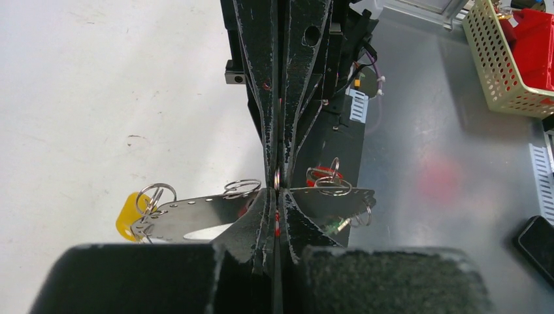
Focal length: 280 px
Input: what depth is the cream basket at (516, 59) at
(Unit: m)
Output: 0.545 m
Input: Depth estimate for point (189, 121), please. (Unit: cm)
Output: 45.5 cm
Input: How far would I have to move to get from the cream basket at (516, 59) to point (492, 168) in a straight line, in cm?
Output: 22.4 cm
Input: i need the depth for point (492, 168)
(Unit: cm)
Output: 51.3 cm
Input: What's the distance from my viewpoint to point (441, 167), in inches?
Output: 19.6 in
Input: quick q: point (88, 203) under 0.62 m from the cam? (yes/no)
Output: yes
